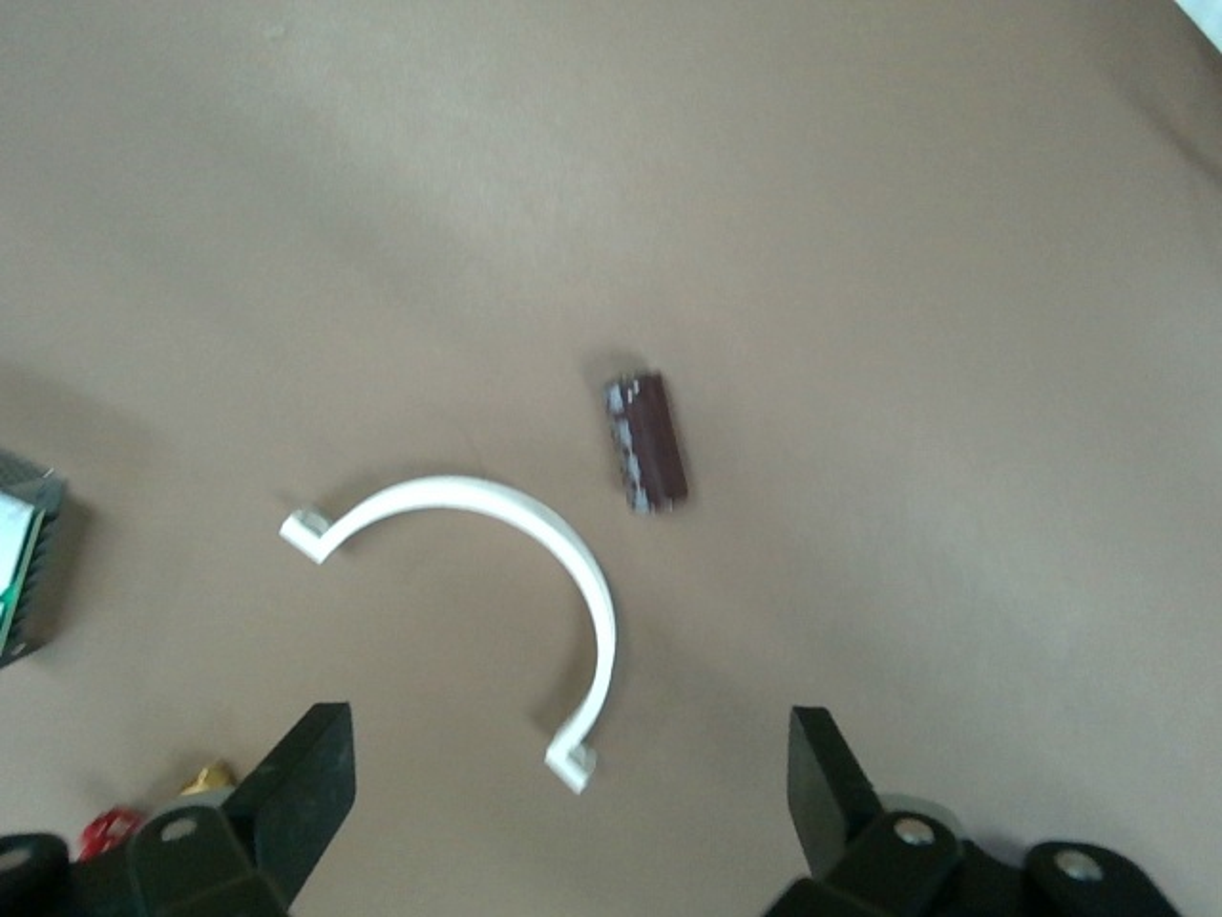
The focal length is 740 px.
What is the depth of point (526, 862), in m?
0.412
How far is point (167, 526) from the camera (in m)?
0.382
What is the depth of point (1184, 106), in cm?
32.7
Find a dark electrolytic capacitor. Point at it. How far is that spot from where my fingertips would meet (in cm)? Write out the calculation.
Where the fingertips would meet: at (570, 746), depth ≈ 16.4 cm
Dark electrolytic capacitor: at (638, 409), depth ≈ 33.3 cm
Forward = object depth − fingertip depth = 33.3 − 16.4 = 16.9 cm
Right of the fingertips ≈ 2.0 cm
Down from the fingertips ≈ -8.8 cm
Distance = √(forward² + right² + down²) = √(16.9² + 2.0² + (-8.8)²) = 19.2 cm
